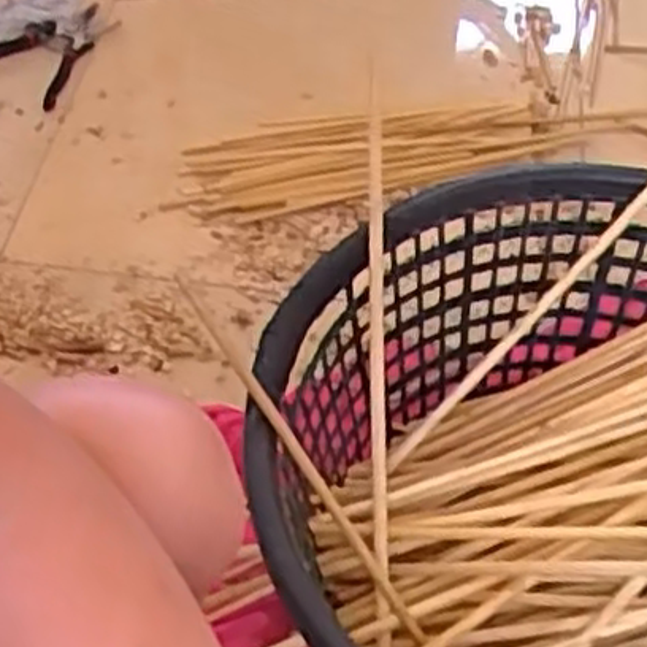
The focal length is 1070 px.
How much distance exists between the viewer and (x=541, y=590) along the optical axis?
0.718 metres

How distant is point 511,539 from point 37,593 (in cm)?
45.3

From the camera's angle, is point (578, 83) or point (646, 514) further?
point (578, 83)

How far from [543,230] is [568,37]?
0.596 m

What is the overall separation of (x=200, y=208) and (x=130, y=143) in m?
0.135

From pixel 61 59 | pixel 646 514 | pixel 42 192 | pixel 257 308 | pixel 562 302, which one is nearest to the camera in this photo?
pixel 646 514

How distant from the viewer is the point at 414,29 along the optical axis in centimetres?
142.3

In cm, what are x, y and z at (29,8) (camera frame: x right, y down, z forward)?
(-38.1, -40.8, 135.0)

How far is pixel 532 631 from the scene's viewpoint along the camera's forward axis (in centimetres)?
71.4

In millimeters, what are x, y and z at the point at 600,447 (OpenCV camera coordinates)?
(195, 88, 778)

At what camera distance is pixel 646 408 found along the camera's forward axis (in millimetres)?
796

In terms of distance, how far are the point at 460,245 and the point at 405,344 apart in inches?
3.82

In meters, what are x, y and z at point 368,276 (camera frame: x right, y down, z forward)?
(0.033, -0.035, 0.803)

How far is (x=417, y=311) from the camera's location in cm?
87.6

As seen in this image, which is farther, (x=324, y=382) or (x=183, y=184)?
(x=183, y=184)

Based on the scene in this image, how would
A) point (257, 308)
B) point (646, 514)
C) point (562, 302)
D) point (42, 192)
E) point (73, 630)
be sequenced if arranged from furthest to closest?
1. point (42, 192)
2. point (257, 308)
3. point (562, 302)
4. point (646, 514)
5. point (73, 630)

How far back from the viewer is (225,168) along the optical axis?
3.834 ft

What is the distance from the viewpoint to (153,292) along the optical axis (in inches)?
41.62

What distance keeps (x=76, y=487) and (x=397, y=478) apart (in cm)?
52.0

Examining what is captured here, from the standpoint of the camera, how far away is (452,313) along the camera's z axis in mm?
900

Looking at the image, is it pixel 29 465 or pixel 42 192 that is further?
pixel 42 192

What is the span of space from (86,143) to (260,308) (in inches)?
12.75

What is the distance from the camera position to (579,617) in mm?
708
